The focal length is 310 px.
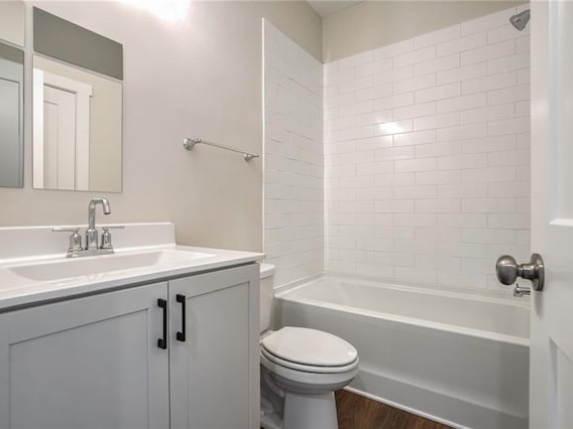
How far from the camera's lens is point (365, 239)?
2.54 metres

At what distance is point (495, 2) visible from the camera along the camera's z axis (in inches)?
80.5

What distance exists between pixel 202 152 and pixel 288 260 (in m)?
1.04

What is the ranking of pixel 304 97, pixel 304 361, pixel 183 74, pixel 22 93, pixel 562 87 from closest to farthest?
pixel 562 87, pixel 22 93, pixel 304 361, pixel 183 74, pixel 304 97

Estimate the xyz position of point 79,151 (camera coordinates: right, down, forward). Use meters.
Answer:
(-0.79, -0.24, 1.16)

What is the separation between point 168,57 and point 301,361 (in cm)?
151

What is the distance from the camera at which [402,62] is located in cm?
238

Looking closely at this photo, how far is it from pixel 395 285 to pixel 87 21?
2.37 metres

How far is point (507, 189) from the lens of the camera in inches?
80.2

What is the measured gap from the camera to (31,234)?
1.00 meters

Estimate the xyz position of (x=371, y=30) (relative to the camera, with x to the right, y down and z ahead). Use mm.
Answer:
(684, -1480, 2505)

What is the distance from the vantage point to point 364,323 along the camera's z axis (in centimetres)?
180

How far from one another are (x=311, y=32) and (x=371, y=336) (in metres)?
2.38

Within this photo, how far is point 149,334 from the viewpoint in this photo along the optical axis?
2.48 feet

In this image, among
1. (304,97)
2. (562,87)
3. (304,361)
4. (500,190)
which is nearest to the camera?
(562,87)

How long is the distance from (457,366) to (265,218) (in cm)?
134

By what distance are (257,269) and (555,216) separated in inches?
32.5

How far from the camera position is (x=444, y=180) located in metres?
2.24

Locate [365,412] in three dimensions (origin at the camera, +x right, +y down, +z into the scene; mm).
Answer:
(422, 1061, 1665)

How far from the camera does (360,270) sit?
257 centimetres

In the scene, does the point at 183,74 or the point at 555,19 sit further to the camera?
the point at 183,74

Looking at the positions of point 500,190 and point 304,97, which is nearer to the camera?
point 500,190

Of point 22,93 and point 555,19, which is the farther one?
point 22,93
